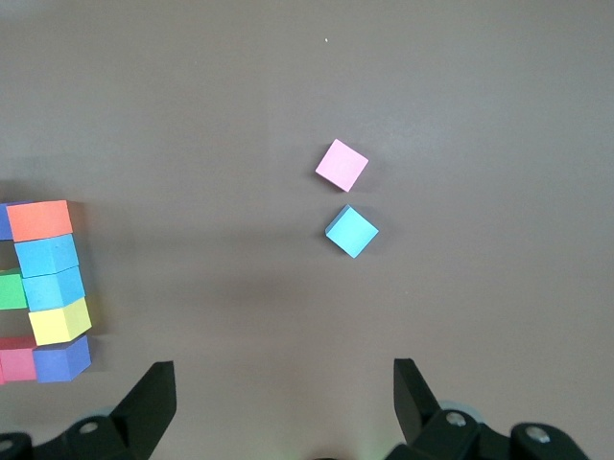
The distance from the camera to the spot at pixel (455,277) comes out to 66 cm.
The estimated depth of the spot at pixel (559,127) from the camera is 61 cm.
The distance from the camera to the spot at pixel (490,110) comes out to 61 cm.
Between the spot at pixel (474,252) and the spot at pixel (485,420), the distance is 33 cm.
